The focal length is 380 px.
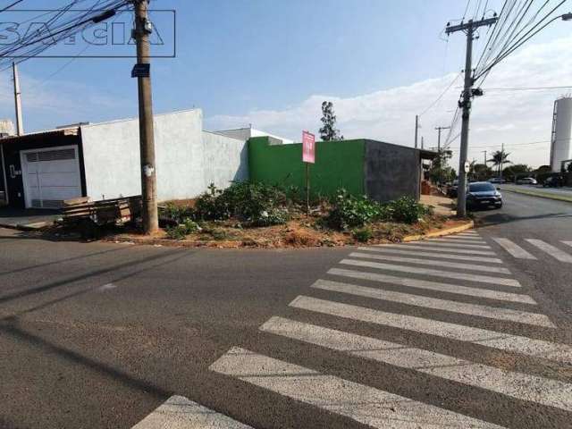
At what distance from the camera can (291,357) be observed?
364 centimetres

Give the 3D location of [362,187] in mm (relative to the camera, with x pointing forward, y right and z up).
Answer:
(19000, 3864, 1378)

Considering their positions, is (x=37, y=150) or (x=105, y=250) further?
(x=37, y=150)

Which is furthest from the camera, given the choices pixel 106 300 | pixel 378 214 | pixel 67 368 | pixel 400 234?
pixel 378 214

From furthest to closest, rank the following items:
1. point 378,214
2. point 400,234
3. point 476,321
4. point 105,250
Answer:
point 378,214
point 400,234
point 105,250
point 476,321

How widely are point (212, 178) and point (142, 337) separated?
1700 cm

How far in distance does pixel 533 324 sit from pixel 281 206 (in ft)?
37.3

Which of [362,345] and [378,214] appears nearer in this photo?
[362,345]

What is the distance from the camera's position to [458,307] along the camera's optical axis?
500 centimetres

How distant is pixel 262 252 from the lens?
8.88 m

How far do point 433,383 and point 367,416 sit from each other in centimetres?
78

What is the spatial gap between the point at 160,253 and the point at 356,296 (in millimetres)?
5113

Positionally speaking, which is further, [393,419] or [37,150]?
[37,150]

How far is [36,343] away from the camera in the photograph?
396 centimetres

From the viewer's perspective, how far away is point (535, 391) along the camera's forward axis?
10.0ft

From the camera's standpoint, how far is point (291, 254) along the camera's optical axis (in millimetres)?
8633

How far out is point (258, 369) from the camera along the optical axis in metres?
3.40

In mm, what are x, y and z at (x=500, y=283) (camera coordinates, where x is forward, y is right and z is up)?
(6117, 3485, -1128)

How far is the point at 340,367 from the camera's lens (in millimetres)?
3445

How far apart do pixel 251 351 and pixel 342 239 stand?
7150 mm

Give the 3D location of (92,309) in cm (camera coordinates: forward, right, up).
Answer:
(496, -256, -126)

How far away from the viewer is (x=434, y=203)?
24.1m

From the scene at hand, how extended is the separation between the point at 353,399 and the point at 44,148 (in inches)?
714
